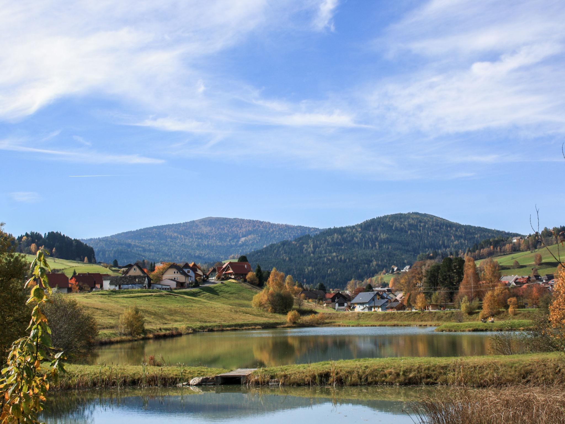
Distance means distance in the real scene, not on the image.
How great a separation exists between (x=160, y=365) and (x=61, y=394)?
6726 mm

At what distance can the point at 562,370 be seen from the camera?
2066cm

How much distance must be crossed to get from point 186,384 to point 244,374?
312 cm

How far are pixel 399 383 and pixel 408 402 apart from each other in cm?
391

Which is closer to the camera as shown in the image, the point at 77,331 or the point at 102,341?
the point at 77,331

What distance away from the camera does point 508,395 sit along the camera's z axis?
11.5 metres

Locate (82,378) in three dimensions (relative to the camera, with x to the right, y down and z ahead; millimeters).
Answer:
(-10572, 8768, 24969)

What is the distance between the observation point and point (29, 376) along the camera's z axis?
5.10m

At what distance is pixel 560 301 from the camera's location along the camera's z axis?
84.4 ft

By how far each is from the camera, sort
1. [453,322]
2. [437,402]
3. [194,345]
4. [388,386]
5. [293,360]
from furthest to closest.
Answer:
[453,322], [194,345], [293,360], [388,386], [437,402]

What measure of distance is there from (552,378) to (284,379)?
12.4 m

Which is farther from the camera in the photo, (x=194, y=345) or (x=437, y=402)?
(x=194, y=345)

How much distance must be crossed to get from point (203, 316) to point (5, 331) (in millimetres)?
61112

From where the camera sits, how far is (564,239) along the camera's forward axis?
24.1 feet

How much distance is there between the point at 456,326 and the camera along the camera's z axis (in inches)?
2484

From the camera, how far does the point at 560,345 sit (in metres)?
26.2

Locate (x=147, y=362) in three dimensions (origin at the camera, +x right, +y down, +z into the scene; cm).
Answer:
(-896, 1001, 3148)

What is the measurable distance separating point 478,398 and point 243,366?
2254 cm

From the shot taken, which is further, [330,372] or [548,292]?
[548,292]

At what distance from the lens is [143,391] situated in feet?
78.7

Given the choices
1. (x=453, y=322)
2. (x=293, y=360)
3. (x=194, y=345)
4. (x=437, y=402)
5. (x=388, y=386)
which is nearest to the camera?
(x=437, y=402)

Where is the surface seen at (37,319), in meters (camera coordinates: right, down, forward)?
(-2.78, 1.22, 5.38)

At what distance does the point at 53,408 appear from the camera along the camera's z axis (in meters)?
21.1
